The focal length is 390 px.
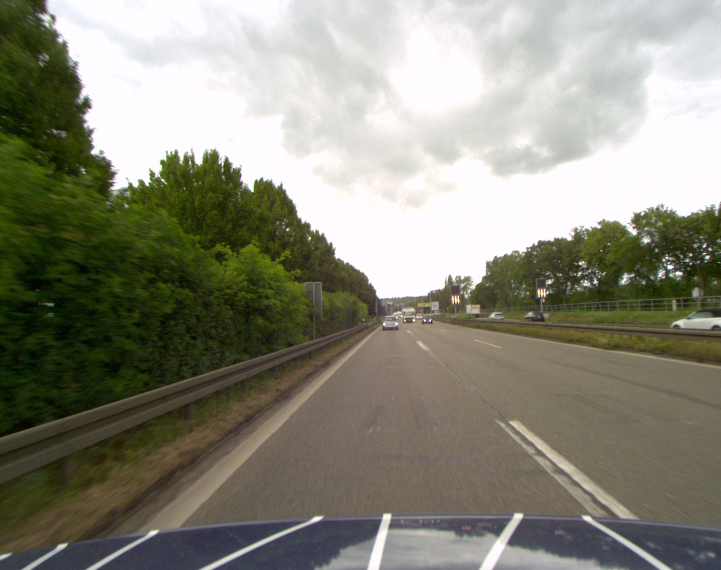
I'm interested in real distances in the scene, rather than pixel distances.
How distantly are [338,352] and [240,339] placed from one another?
308 inches

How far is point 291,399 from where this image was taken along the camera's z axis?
26.3 ft

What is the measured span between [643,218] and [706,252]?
738cm

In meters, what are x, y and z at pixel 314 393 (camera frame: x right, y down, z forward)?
(-1.00, 2.44, 8.58)

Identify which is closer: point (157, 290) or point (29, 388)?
point (29, 388)

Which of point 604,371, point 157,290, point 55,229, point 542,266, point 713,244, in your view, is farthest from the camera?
point 542,266

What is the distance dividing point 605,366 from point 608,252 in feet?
156

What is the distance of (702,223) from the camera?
33.8 m

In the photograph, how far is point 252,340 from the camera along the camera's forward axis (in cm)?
929

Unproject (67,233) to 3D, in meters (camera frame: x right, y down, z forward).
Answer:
(-2.86, -0.48, 4.10)

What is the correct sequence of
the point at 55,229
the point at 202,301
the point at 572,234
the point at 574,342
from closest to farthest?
the point at 55,229 → the point at 202,301 → the point at 574,342 → the point at 572,234

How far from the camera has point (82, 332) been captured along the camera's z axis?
14.7 feet

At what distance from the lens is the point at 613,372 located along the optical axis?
9331 millimetres

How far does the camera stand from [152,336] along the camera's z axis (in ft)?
17.1

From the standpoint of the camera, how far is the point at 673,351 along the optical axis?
39.1 feet

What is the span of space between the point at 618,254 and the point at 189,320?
48.6 meters

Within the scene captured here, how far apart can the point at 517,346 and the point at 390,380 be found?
33.6 feet

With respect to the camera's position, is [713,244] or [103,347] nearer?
[103,347]

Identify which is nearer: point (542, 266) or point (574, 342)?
point (574, 342)

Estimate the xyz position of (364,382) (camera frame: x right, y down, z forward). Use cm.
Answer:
(14, 249, 968)

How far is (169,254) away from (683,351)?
13.8 m

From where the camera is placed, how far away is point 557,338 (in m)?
19.9

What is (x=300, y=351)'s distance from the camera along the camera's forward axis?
11323 millimetres
